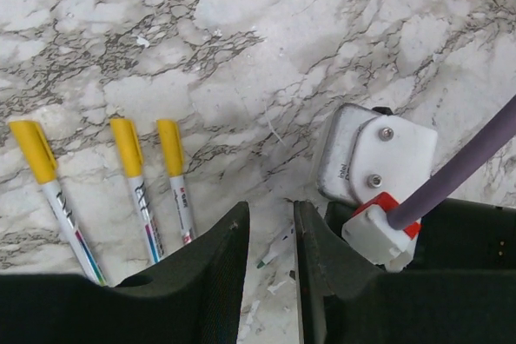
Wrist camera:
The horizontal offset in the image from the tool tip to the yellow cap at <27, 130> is 6.1 in to the left.
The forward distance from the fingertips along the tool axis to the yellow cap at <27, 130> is 3.3 in.
